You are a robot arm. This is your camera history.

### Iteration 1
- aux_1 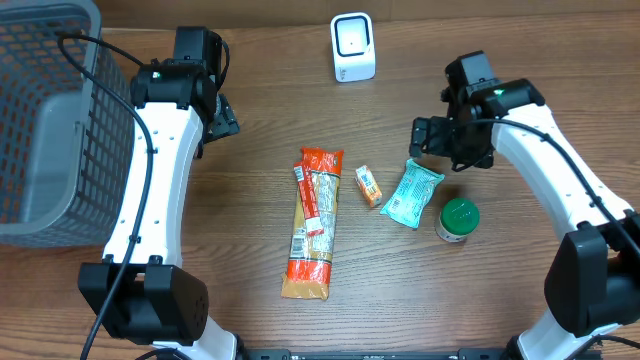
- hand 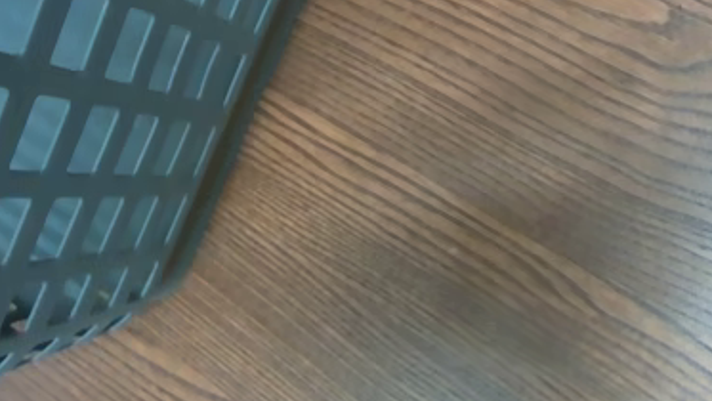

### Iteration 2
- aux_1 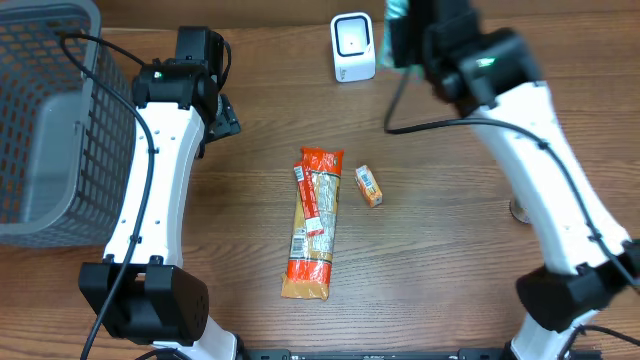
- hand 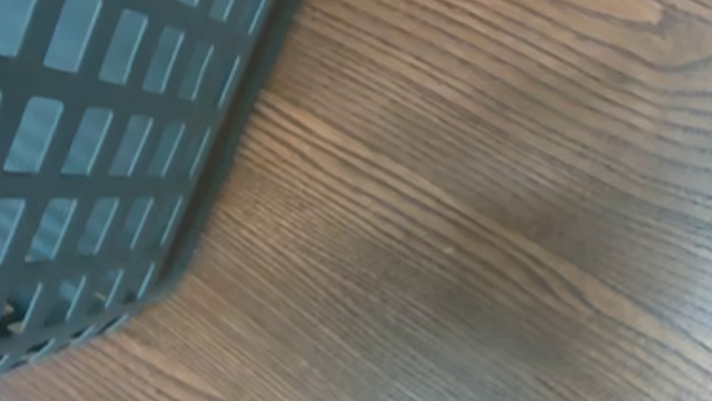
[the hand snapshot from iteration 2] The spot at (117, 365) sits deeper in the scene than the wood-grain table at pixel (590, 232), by 11 centimetres.
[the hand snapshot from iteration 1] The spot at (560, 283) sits 28 centimetres from the camera.
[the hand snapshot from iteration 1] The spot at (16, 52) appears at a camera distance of 21 centimetres.
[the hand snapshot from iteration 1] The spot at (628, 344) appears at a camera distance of 27 centimetres.
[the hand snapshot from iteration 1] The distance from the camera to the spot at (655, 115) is 27 centimetres.
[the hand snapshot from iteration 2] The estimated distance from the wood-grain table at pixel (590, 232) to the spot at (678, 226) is 4 centimetres.
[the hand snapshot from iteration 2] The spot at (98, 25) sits 22 centimetres from the camera.
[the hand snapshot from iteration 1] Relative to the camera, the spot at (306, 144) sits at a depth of 34 centimetres.
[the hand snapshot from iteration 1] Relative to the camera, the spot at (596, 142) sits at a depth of 28 centimetres.
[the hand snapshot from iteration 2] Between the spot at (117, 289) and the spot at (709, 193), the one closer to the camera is the spot at (709, 193).
